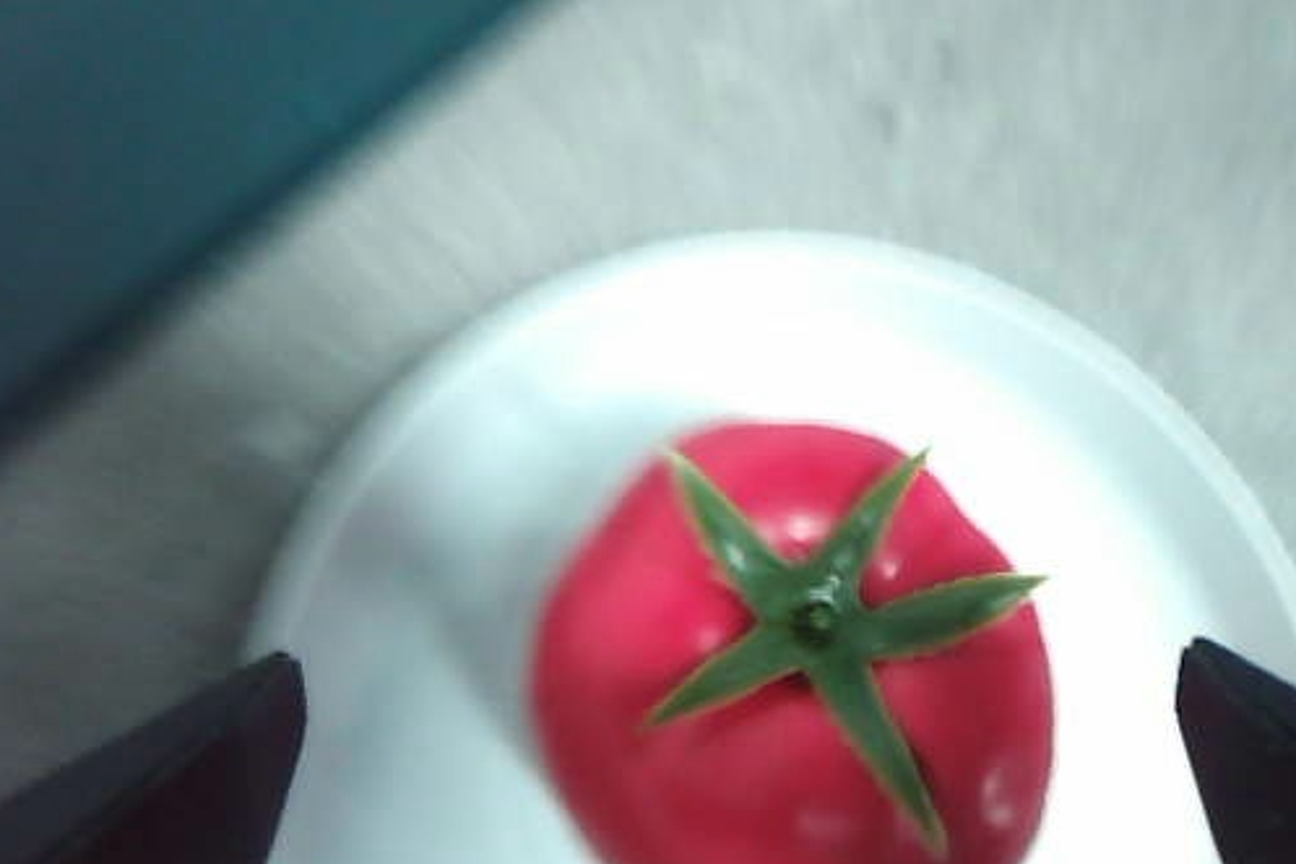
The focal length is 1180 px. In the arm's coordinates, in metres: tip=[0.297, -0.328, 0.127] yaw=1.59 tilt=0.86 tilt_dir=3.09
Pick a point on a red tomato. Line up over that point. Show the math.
Red tomato: pixel (740, 815)
Where the gripper would land: (738, 736)
Offset right in the picture ≈ 0.000 m
Offset up in the picture ≈ -0.009 m
Picture right, in the arm's axes = (cos(yaw), sin(yaw)) = (cos(1.59), sin(1.59)) = (-0.019, 1.000)
Picture up, in the arm's axes = (-sin(yaw), cos(yaw)) = (-1.000, -0.019)
Move = offset right × picture right + offset up × picture up = 0.000 × (-0.019, 1.000) + (-0.009) × (-1.000, -0.019) = (0.009, 0.000) m
Target = tip + move = (0.297, -0.328) + (0.009, 0.000) = (0.306, -0.328) m
Distance to move = √(0.009² + 0.000²) = 0.009 m
Lined up before moving (within 0.02 m)? 0.009 < 0.02, so yes
